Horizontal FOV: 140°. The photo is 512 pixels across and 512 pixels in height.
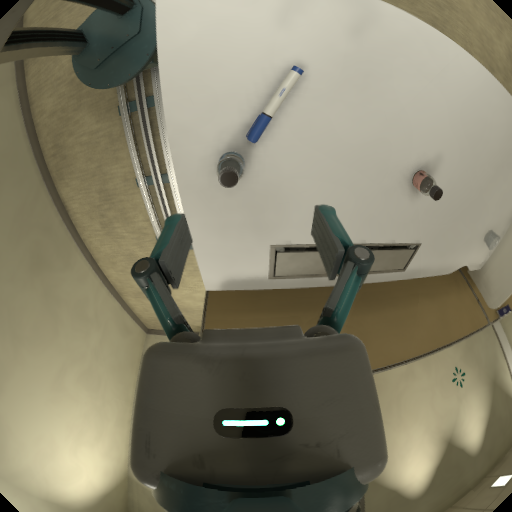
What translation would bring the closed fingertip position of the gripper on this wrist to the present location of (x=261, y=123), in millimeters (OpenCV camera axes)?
(11, -171, 125)

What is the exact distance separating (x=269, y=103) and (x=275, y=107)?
0.010 meters

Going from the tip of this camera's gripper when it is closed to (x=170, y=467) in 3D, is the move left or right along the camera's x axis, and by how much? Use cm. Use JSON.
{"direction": "left", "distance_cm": 1.7}

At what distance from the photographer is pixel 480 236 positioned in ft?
1.439

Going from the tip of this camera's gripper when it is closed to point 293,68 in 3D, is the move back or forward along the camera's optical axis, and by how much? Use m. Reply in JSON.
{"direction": "forward", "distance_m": 0.067}

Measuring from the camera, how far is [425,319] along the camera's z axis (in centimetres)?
56.3

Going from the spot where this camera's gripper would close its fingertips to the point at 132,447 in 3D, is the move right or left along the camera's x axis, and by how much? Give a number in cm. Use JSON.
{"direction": "left", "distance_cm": 2.9}

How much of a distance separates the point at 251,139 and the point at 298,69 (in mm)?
128

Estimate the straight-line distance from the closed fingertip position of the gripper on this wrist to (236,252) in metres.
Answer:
0.331

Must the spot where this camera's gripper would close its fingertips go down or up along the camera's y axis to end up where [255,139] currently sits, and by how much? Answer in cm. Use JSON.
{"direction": "up", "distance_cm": 15.3}

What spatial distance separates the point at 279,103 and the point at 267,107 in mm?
18

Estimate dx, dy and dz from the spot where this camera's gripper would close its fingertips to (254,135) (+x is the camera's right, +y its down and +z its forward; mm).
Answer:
(1, -157, 137)

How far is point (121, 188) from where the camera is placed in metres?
1.069

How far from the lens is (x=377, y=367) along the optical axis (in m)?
0.475

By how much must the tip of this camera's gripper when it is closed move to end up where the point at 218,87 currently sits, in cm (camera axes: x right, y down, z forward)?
(-5.0, -22.3, 9.5)

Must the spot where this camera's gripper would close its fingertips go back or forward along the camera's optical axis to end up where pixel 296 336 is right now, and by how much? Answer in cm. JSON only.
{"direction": "back", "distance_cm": 7.5}

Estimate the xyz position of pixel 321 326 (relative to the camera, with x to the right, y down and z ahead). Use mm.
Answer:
(24, 25, 70)

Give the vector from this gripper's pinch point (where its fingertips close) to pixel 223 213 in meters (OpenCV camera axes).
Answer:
(-0.058, -0.062, 0.255)

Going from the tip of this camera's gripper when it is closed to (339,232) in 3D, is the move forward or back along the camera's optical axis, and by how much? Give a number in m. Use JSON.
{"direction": "back", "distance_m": 0.028}

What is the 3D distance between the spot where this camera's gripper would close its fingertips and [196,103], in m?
0.249
